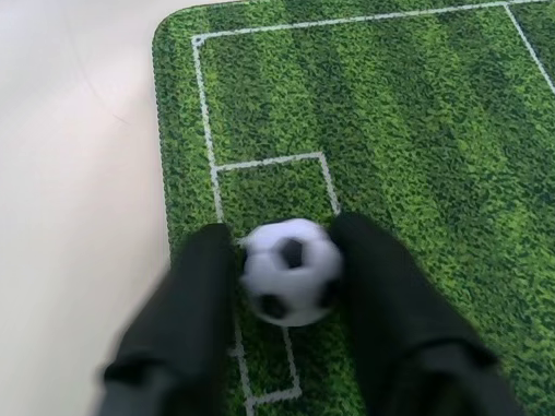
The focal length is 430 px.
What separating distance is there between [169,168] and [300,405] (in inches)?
2.56

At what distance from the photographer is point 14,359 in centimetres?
9.5

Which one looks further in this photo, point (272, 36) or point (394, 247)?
point (272, 36)

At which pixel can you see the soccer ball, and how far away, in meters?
(292,270), 0.085 meters

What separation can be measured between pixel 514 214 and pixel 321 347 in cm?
6.0

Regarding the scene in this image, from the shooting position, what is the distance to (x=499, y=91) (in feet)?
0.42

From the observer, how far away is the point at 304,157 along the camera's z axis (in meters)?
0.12

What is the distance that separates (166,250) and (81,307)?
0.077 feet

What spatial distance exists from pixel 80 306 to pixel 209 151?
0.05 metres

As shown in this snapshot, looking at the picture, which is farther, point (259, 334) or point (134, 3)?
point (134, 3)

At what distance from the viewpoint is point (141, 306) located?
0.225 feet

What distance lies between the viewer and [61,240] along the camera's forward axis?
0.350 ft

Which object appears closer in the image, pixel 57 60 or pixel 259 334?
pixel 259 334

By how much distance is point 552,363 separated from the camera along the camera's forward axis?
0.10 m

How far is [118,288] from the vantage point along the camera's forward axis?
0.10 metres

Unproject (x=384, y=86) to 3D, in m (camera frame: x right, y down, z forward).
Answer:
(0.031, -0.036, 0.126)

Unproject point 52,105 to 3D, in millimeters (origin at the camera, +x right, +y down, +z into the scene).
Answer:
(-66, -30, 124)

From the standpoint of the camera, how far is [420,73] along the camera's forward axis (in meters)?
0.13
